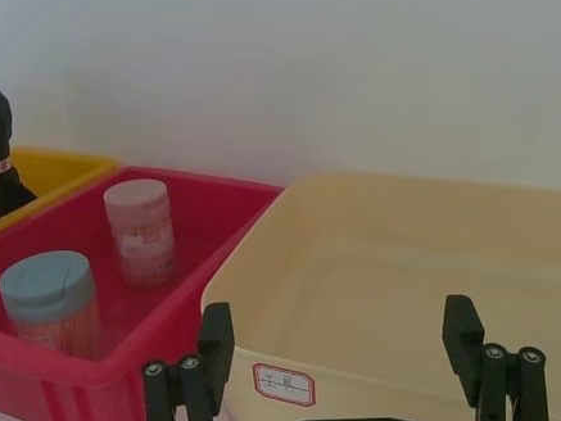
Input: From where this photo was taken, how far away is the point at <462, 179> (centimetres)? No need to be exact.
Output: Somewhere near 43 centimetres.
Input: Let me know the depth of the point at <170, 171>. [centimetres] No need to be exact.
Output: Around 49 centimetres.
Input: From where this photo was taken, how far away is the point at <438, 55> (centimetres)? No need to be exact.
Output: It's about 39 centimetres away.
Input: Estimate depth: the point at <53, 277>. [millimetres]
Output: I'd estimate 301 millimetres.
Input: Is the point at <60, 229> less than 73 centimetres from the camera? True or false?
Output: true
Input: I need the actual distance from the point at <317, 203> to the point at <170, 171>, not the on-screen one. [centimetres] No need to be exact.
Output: Close to 15 centimetres.
